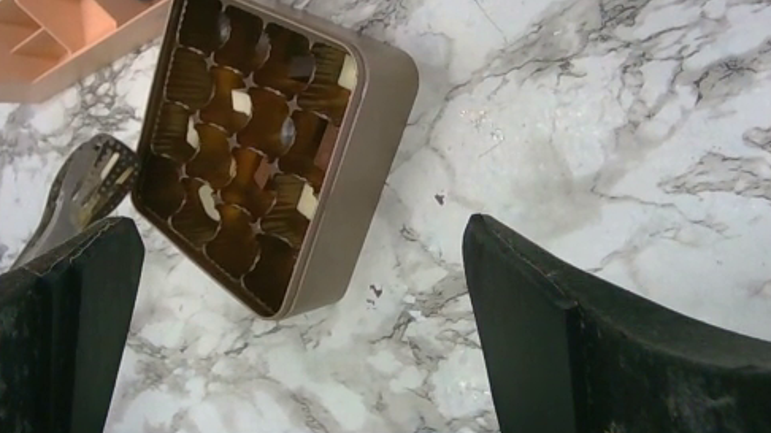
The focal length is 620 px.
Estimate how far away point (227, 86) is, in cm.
44.0
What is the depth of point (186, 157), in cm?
47.6
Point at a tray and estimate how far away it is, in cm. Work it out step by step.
Pixel: (278, 110)
Edges: (215, 280), (305, 16)
Apparent size = √((305 − 215)² + (280 − 16)²) = 279 px
Actual size ≈ 19.0 cm
Depth = focal length × actual size / apparent size = 620 × 19.0 / 279 = 42.2 cm
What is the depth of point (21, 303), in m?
0.09
